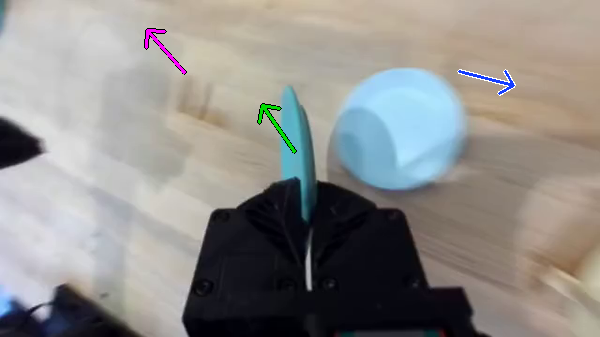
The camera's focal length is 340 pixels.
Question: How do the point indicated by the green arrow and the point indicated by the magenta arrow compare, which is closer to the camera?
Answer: point indicated by the green arrow

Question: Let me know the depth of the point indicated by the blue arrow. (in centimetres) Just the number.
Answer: 29.4

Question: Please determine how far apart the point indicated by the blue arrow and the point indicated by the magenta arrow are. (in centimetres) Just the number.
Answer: 42.4

